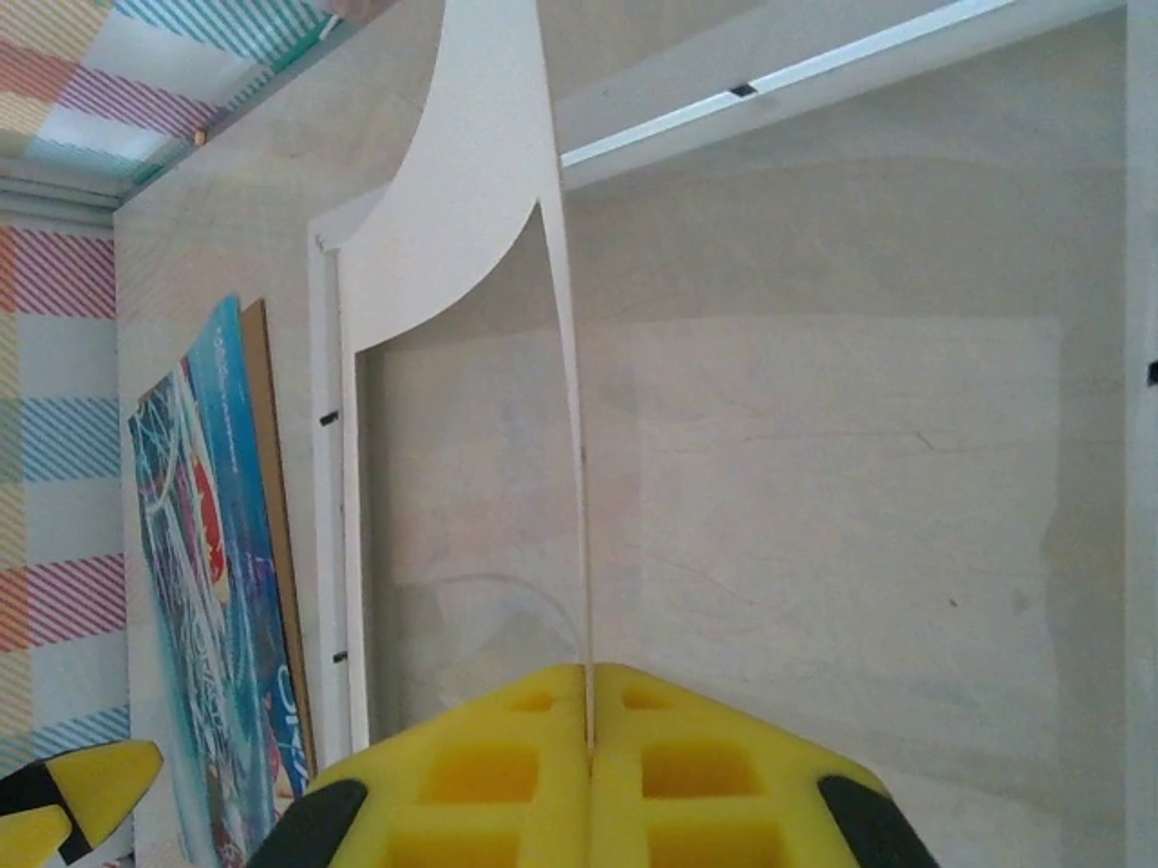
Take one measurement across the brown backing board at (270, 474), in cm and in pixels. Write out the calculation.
Actual size ≈ 26.7 cm
Edges: (252, 305), (299, 724)
Size in the image = sqrt((299 - 252)^2 + (724 - 305)^2) = 422 px
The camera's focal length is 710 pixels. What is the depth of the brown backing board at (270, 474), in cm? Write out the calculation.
Depth = focal length * actual size / size in the image = 710 * 26.7 / 422 = 44.9 cm
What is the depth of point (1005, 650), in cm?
16.1
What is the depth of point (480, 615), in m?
0.301
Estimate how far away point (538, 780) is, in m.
0.065
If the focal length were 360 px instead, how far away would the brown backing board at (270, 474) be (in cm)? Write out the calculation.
Depth = focal length * actual size / size in the image = 360 * 26.7 / 422 = 22.8 cm
